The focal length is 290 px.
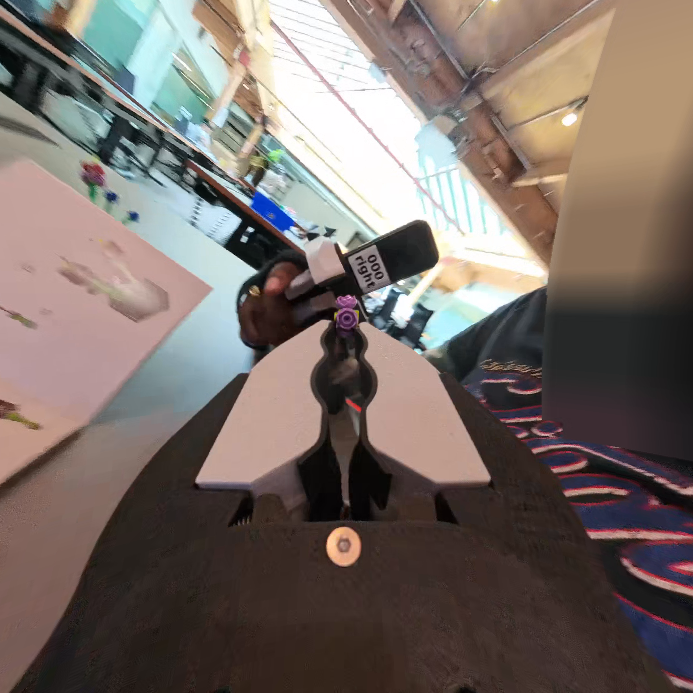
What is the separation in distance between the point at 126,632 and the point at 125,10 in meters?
6.909

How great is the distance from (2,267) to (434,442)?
0.218 m

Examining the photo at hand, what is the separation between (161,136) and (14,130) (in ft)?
14.408

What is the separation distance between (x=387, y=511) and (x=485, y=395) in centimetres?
15.1

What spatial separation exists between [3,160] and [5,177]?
28.9 cm

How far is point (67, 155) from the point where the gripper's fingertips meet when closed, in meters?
0.660

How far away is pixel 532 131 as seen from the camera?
3426mm

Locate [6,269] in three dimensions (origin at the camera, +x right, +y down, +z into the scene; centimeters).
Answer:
(-17.2, -3.9, 14.7)

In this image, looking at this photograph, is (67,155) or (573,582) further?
(67,155)

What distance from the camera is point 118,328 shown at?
6.36 inches

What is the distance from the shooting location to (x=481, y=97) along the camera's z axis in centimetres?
317.0

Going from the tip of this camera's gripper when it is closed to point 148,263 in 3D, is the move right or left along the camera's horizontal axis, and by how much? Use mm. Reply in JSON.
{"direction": "left", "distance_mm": 121}

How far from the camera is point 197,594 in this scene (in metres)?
0.044

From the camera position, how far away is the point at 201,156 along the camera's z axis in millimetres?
4844

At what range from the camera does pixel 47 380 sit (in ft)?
0.477

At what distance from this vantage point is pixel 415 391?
0.087 metres

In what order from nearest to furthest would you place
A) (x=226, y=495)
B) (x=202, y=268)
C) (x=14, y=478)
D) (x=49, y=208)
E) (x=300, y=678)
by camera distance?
(x=300, y=678), (x=226, y=495), (x=14, y=478), (x=49, y=208), (x=202, y=268)

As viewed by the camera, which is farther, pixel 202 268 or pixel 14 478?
pixel 202 268

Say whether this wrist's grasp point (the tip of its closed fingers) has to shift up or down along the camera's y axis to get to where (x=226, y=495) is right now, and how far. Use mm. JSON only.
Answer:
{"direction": "down", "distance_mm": 41}

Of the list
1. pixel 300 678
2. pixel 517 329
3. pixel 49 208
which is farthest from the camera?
pixel 517 329

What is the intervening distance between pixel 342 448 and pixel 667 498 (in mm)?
239

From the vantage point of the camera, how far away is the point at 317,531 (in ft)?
0.168

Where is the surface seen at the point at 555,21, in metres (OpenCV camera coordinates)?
(1.726, -2.683, 2.403)

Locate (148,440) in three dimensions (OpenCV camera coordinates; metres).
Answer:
(-0.114, 0.054, 0.168)

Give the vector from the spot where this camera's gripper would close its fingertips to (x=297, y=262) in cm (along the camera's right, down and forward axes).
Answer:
(-3.4, -5.0, 6.3)

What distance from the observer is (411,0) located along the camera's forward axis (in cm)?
285.7
